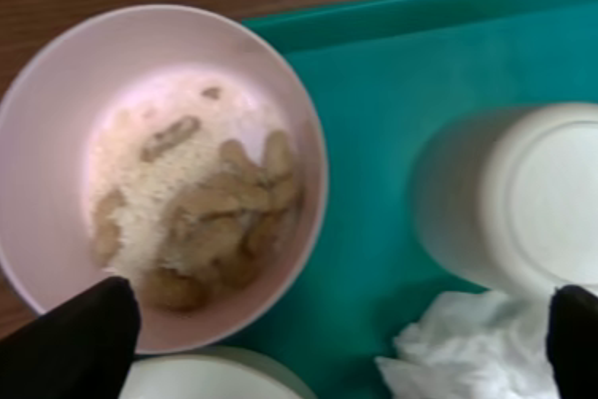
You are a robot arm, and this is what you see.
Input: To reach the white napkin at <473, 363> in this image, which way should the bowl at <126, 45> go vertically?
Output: down
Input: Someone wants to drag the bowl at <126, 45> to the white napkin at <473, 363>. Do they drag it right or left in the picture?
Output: right
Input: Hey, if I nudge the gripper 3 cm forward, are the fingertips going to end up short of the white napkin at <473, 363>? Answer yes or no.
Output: yes
